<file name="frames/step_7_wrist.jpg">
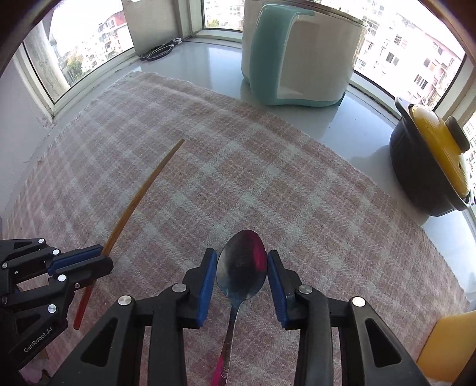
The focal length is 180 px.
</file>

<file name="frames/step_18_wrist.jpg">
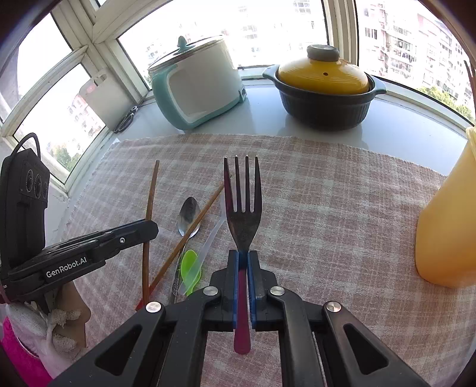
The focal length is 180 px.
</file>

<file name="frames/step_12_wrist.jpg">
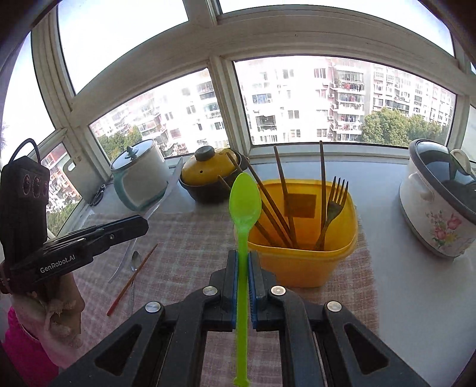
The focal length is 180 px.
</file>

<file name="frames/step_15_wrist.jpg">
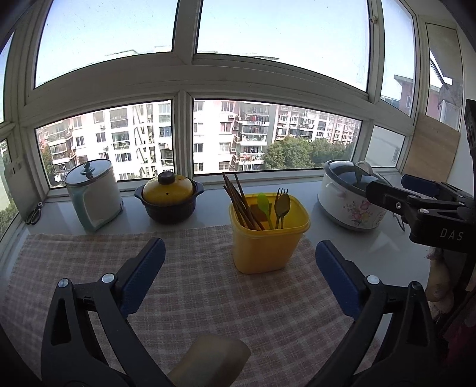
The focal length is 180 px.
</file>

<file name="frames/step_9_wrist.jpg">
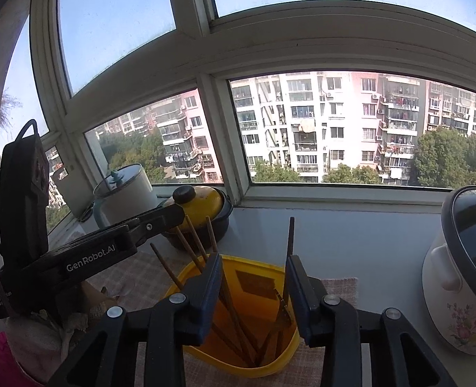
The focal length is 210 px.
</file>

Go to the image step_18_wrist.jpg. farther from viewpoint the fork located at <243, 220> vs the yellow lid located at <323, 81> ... the yellow lid
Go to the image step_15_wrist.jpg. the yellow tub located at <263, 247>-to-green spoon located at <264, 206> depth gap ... 72 millimeters
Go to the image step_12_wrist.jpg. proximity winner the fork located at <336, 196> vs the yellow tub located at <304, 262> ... the yellow tub
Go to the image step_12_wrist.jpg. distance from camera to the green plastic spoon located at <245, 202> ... 128 millimeters
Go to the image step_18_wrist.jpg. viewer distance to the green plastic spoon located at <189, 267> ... 193 millimeters
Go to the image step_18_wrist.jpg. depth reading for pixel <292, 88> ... 195 millimeters
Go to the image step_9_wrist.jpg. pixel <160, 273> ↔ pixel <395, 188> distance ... 594 millimeters
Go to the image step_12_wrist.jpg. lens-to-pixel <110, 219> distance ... 519 millimeters
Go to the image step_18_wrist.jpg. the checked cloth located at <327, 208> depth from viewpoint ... 189 millimeters
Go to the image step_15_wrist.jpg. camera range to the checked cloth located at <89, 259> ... 316 millimeters
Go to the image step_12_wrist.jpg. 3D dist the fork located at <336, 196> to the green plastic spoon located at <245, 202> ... 157 millimeters
